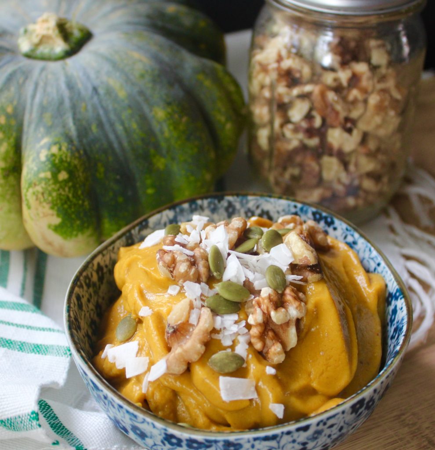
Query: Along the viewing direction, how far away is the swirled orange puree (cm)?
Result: 30.4 cm
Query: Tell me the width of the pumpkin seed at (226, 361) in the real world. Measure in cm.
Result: 0.7 cm
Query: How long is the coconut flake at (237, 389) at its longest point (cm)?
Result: 1.3 cm
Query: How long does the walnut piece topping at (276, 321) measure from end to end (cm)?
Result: 2.7 cm
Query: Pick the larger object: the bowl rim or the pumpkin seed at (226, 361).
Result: The bowl rim
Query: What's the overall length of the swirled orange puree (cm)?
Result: 10.3 cm
